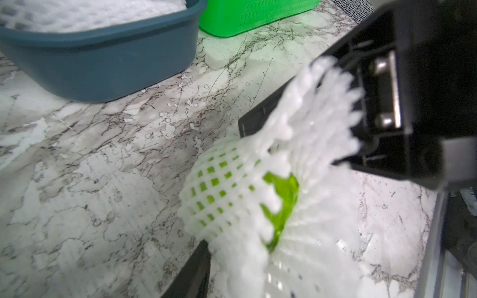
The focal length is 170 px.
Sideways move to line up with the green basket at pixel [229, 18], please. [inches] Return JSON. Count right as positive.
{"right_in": -0.7}
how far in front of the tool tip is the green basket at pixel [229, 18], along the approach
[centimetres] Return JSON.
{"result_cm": 18.2}
